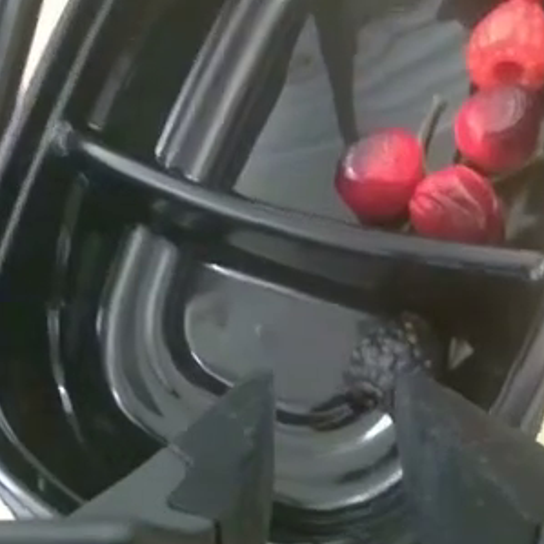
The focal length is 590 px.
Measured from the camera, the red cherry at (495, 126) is 157 millimeters away.
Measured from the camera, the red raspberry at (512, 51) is 158 millimeters away.
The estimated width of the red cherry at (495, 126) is 22 millimeters.
